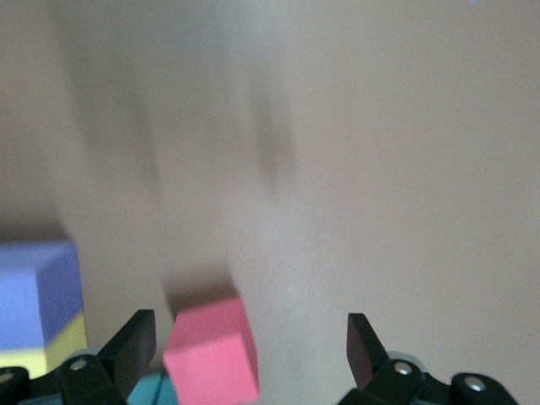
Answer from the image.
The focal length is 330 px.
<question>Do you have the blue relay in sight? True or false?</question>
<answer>False</answer>
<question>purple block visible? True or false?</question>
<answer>True</answer>
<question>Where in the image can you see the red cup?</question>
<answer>There isn't a red cup in this view.</answer>
